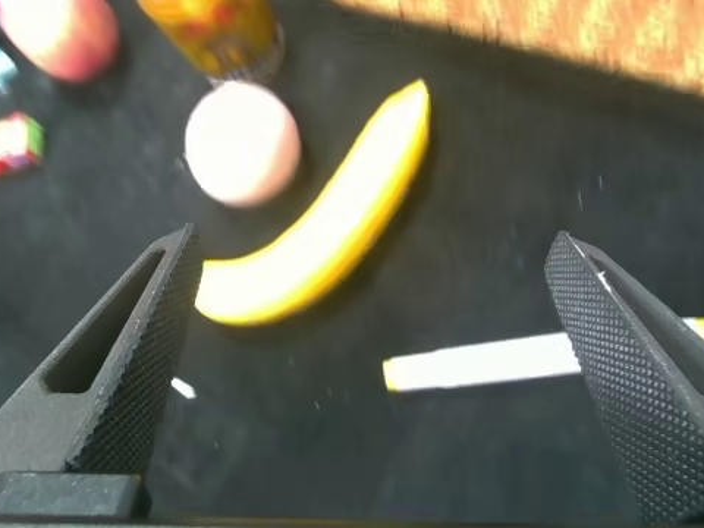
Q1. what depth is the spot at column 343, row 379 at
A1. About 0.266 m from the camera.

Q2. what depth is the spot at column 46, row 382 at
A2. About 0.077 m from the camera.

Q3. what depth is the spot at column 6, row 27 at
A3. About 0.316 m from the camera.

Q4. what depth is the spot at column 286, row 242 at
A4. About 0.261 m from the camera.

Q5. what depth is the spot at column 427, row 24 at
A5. About 0.302 m from the camera.

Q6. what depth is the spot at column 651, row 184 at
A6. About 0.251 m from the camera.

